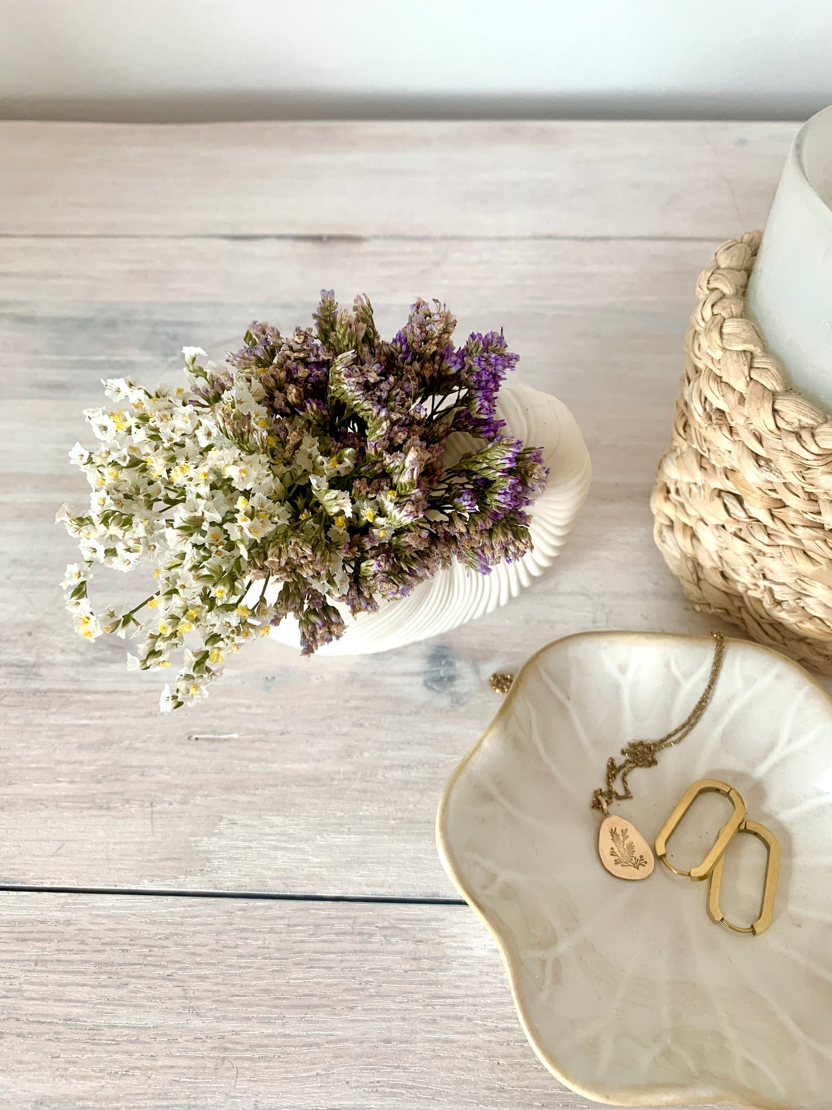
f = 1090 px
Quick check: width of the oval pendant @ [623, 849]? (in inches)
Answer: 0.5
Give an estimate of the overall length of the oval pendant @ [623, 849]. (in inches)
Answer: 0.7
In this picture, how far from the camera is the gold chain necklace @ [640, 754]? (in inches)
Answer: 11.9
